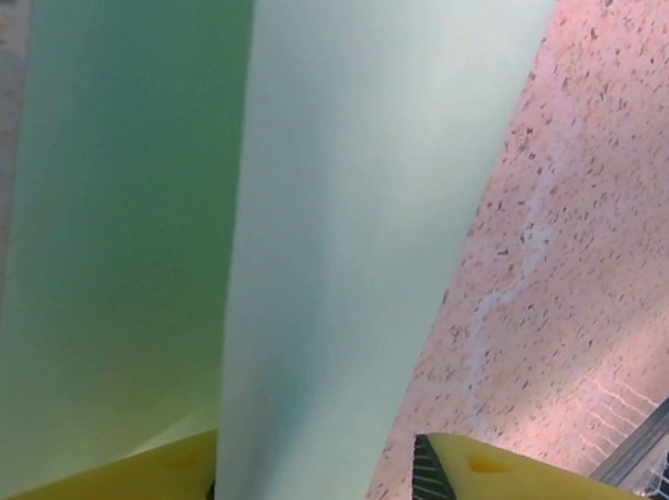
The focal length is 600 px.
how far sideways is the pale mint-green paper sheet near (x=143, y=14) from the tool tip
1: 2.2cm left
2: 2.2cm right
1
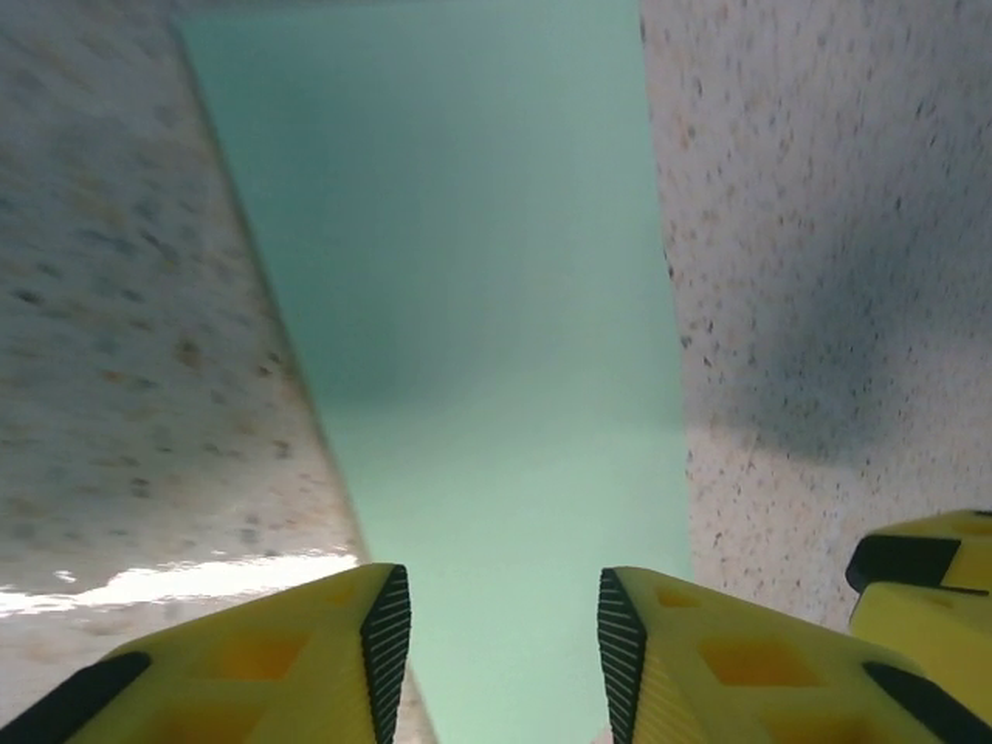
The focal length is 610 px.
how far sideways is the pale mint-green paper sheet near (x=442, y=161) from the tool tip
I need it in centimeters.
1.3cm left
